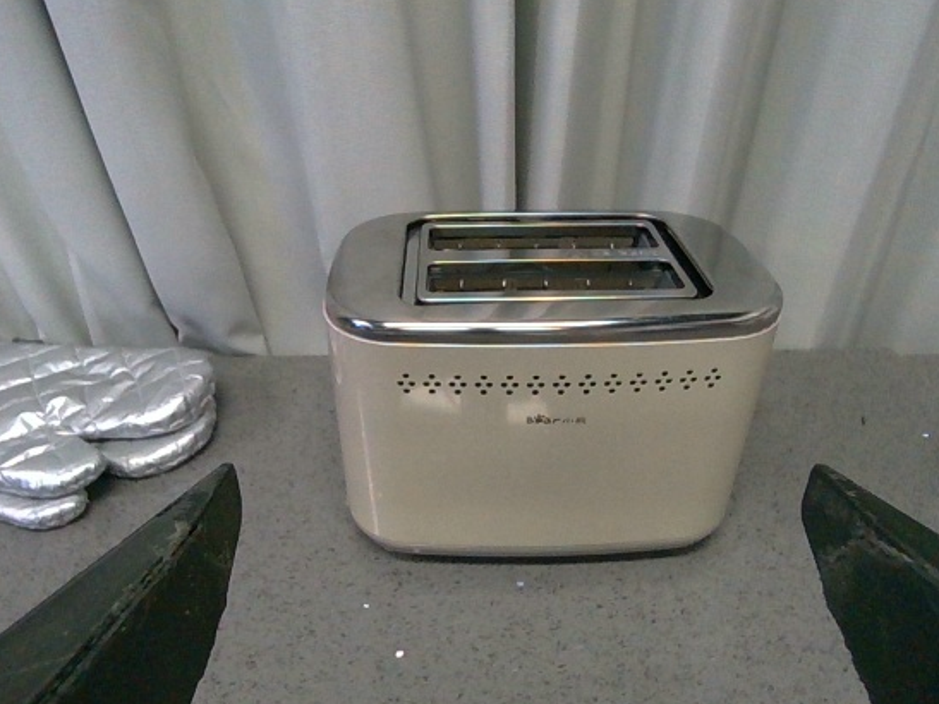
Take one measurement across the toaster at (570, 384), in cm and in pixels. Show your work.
Real span ≈ 23.3 cm
Opposite edges: (333, 384), (759, 384)
Span in pixels = 759 - 333 = 426 px
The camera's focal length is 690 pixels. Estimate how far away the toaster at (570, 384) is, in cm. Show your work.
Distance from the camera = focal length · real span / span in pixels = 690 · 23.3 / 426 = 37.7 cm
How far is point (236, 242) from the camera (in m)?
0.606
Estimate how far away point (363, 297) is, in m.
0.359
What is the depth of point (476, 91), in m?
0.530
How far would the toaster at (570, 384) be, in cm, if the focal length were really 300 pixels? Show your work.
Distance from the camera = focal length · real span / span in pixels = 300 · 23.3 / 426 = 16.4 cm
